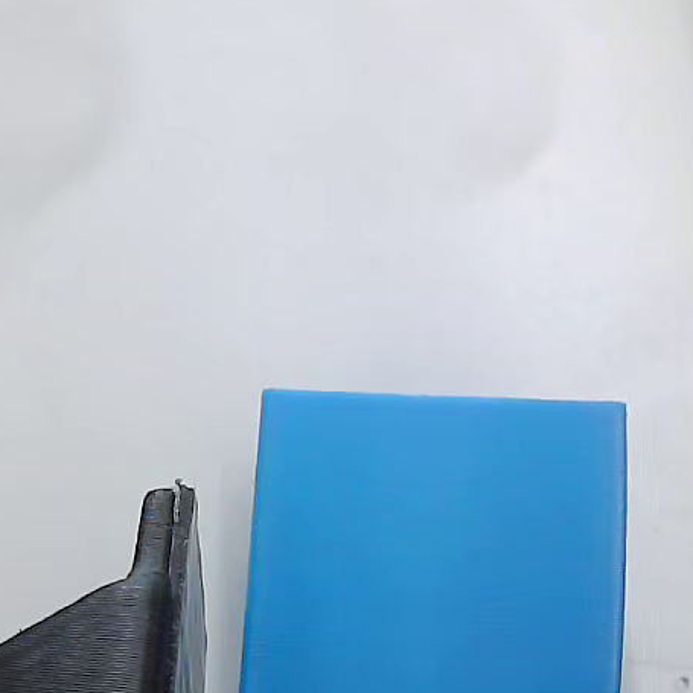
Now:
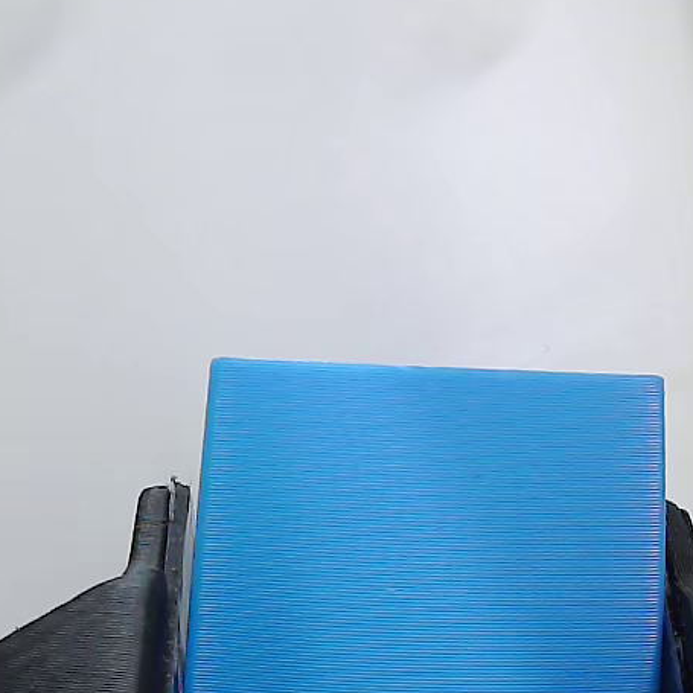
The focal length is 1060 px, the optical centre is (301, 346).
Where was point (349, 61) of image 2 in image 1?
[443, 135]
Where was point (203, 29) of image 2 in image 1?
[304, 101]
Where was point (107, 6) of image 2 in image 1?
[209, 77]
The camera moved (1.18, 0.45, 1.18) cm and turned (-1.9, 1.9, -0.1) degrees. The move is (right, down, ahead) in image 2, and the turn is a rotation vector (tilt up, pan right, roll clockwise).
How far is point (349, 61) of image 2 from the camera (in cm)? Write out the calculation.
Same point in image 1: (443, 135)
Lens distortion: too large to triangulate
Estimated depth ≈ 17.7 cm
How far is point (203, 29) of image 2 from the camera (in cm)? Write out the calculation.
Same point in image 1: (304, 101)
Lens distortion: too large to triangulate
Estimated depth ≈ 18.0 cm
